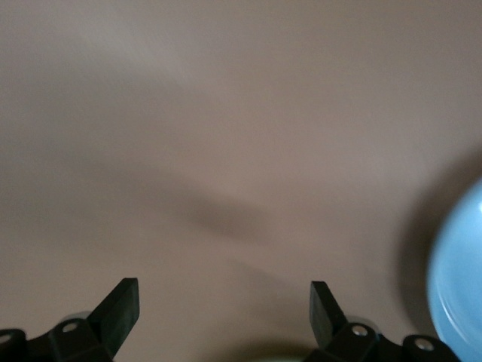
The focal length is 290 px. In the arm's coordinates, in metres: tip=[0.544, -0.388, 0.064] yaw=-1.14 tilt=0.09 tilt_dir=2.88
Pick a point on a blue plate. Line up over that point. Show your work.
Blue plate: at (454, 290)
Spot straight below the gripper: (236, 246)
Error right in the picture ~ 0.167 m
Error up in the picture ~ -0.030 m
Picture right, in the arm's axes = (cos(yaw), sin(yaw)) = (cos(-1.14), sin(-1.14)) = (0.418, -0.909)
Picture up, in the arm's axes = (-sin(yaw), cos(yaw)) = (0.909, 0.418)
Move = error right * picture right + error up * picture up = 0.167 * (0.418, -0.909) + (-0.030) * (0.909, 0.418) = (0.043, -0.164) m
Goal = tip + move = (0.544, -0.388) + (0.043, -0.164) = (0.587, -0.552) m
Distance to move = sqrt(0.043**2 + (-0.164)**2) = 0.170 m
Lined up to begin with (within 0.02 m)? 0.170 >= 0.02, so no
